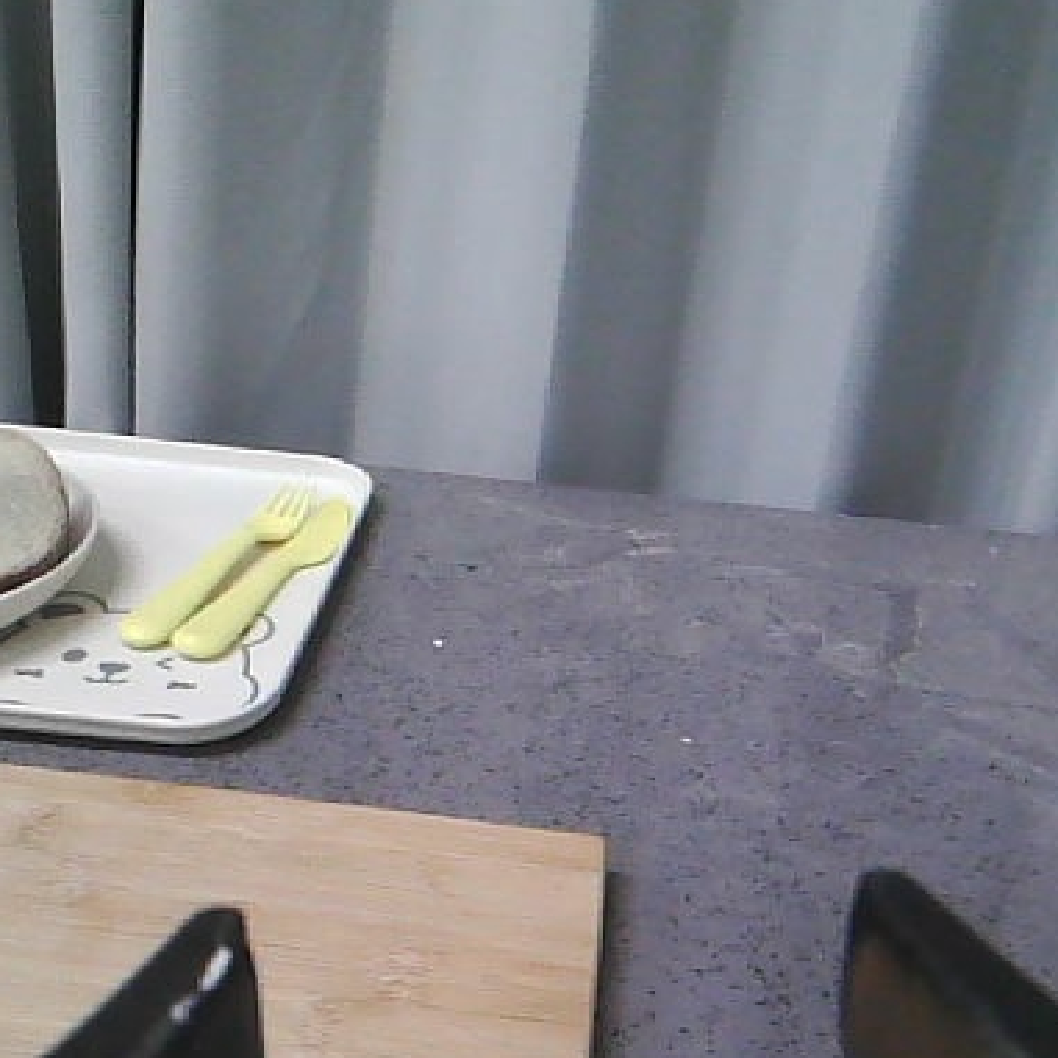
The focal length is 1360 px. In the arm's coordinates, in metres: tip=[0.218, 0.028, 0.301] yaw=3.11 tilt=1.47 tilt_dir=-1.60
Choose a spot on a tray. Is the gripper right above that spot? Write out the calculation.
Tray: at (59, 676)
Where the gripper would land: below the image
Error right in the image ≈ -0.180 m
Error up in the image ≈ 0.362 m
Image right, in the arm's axes = (cos(yaw), sin(yaw)) = (cos(3.11), sin(3.11)) = (-1.000, 0.032)
Image up, in the arm's axes = (-sin(yaw), cos(yaw)) = (-0.032, -1.000)
Move = error right × image right + error up × image up = -0.180 × (-1.000, 0.032) + 0.362 × (-0.032, -1.000) = (0.168, -0.368) m
New position = tip + move = (0.218, 0.028) + (0.168, -0.368) = (0.386, -0.340) m
Distance to move = √(0.168² + (-0.368)²) = 0.405 m
Lined up (within 0.02 m)? 0.405 ≥ 0.02, so no
